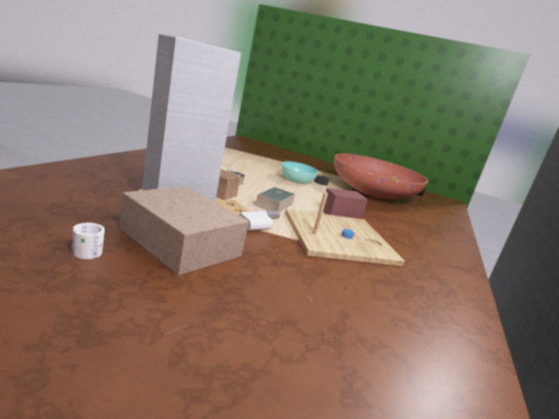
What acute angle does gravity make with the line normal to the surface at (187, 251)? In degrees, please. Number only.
90
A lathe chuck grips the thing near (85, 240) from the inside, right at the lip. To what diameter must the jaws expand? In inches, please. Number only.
1.0
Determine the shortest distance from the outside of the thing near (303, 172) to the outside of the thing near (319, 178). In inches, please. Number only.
0.3
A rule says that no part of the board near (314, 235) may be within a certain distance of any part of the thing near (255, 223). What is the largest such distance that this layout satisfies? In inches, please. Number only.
1.6
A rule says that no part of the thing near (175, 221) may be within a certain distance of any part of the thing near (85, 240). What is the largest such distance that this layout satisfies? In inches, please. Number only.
1.7
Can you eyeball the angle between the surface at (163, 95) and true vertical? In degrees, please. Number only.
0
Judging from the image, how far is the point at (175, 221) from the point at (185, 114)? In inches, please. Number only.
6.4
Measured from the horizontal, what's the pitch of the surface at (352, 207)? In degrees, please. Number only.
90
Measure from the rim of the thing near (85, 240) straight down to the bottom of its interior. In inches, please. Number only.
1.0
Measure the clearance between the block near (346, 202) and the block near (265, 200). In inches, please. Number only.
2.2
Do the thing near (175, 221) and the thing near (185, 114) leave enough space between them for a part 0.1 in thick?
yep
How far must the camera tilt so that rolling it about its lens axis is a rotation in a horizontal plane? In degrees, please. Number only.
71
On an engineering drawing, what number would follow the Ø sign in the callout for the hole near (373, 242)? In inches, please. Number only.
1.1
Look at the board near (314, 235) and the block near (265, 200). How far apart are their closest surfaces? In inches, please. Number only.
0.3
